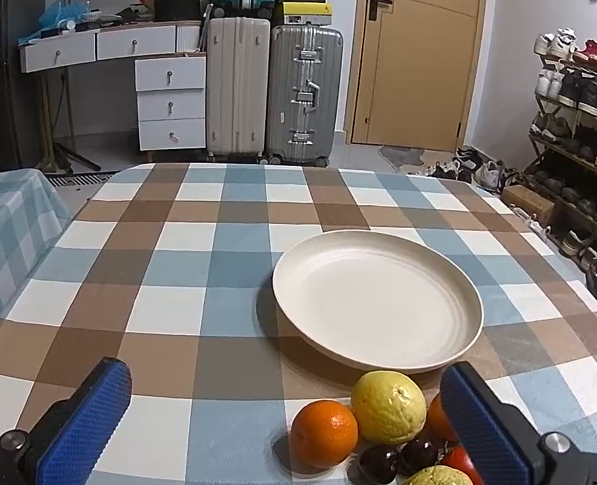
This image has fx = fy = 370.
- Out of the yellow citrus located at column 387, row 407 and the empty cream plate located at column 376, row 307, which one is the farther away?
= empty cream plate
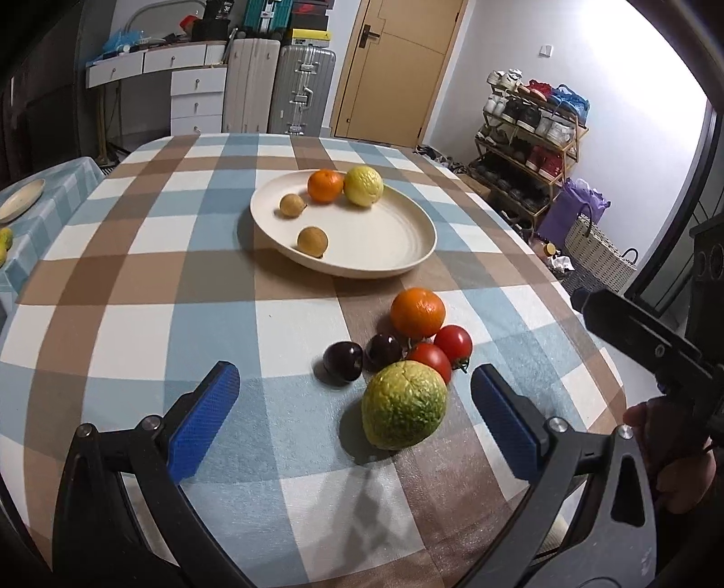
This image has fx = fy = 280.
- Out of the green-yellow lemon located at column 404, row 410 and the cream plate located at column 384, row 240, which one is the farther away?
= cream plate
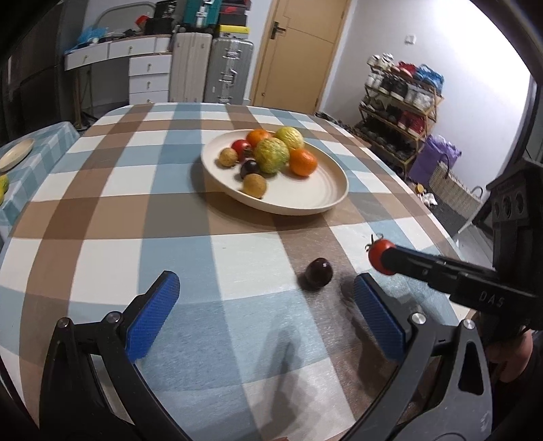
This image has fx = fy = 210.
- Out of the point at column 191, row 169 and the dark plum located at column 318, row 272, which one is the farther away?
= point at column 191, row 169
